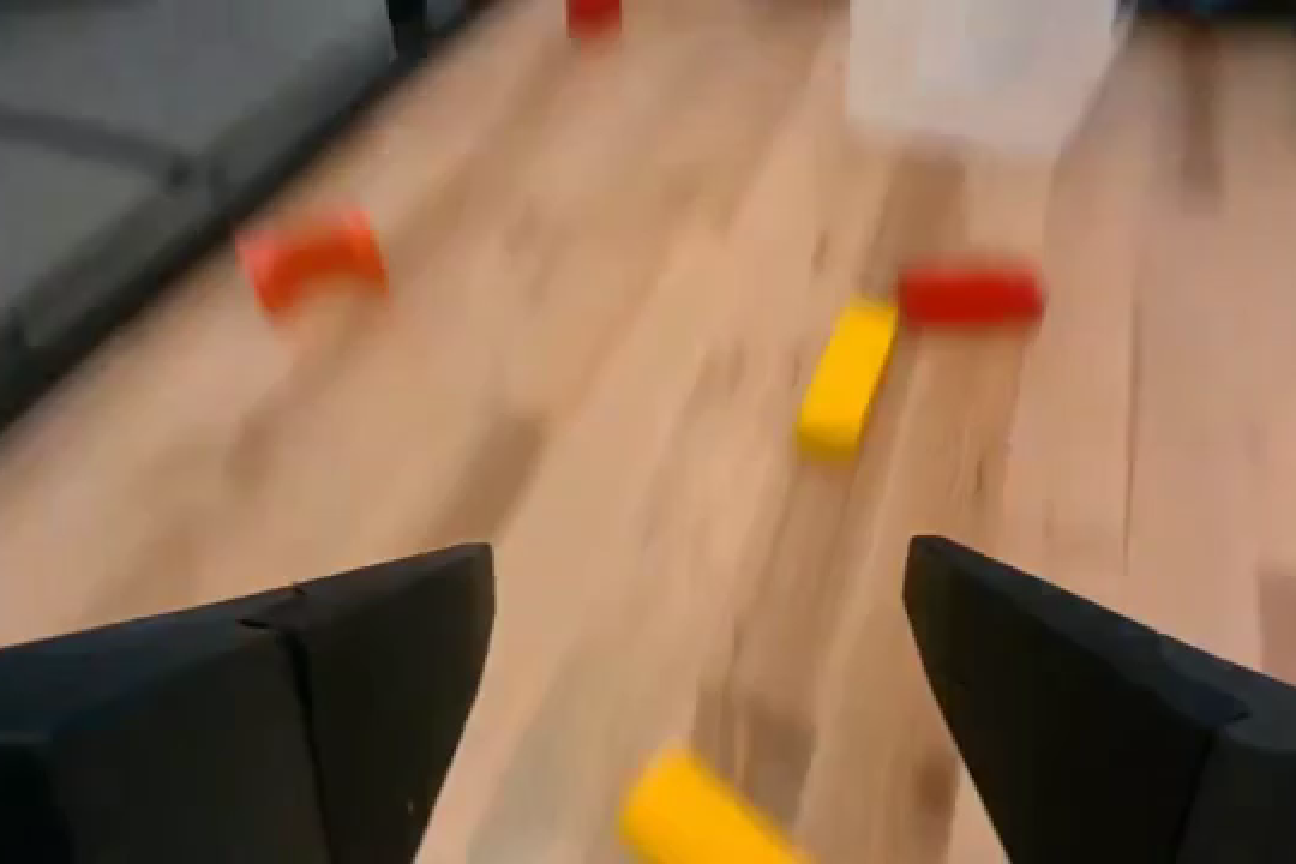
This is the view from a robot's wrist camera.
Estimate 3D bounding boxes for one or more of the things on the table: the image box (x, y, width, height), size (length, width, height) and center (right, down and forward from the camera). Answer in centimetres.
yellow block: [797, 300, 101, 158]; [9.9, 2.6, 1.7]; [9.1, -2.9, 34.6] cm

